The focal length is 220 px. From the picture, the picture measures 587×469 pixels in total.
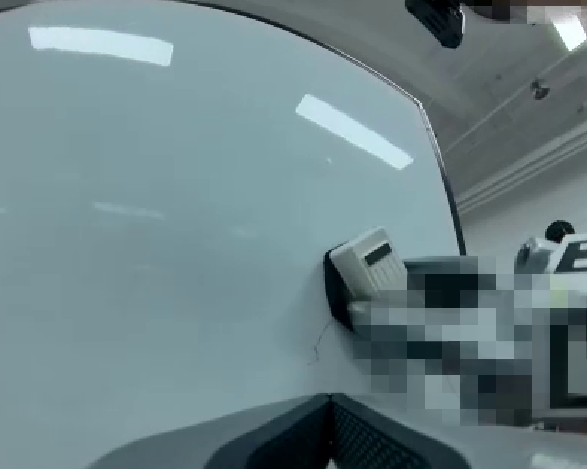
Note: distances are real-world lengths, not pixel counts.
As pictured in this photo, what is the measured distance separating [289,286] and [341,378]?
0.084 meters

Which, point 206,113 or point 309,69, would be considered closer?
point 206,113

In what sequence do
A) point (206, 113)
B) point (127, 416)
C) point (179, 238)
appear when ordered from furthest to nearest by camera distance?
point (206, 113)
point (179, 238)
point (127, 416)

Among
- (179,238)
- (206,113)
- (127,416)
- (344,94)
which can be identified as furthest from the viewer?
(344,94)

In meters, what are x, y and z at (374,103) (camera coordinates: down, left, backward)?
(-0.221, -0.127, -0.342)

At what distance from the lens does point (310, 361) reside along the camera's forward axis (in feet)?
0.482

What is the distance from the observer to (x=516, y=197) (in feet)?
5.303

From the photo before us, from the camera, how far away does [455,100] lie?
1.397 meters

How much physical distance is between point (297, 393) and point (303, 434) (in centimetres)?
7.7

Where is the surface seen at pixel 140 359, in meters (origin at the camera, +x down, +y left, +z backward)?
(0.071, 0.095, -0.110)

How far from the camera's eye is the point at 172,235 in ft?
0.491

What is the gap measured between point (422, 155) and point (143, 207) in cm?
38.4

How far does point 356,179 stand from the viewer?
0.245 m

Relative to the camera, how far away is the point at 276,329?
0.488ft

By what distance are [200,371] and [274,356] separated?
50 mm

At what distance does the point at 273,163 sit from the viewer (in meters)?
0.209

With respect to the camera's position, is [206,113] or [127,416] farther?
[206,113]

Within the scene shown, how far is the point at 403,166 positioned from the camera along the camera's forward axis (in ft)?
0.976

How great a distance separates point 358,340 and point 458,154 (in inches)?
86.94

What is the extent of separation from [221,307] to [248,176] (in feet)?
0.361

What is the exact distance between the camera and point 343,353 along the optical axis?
15.8cm

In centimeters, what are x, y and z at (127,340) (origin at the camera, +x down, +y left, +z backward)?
(5.9, 10.3, -11.2)
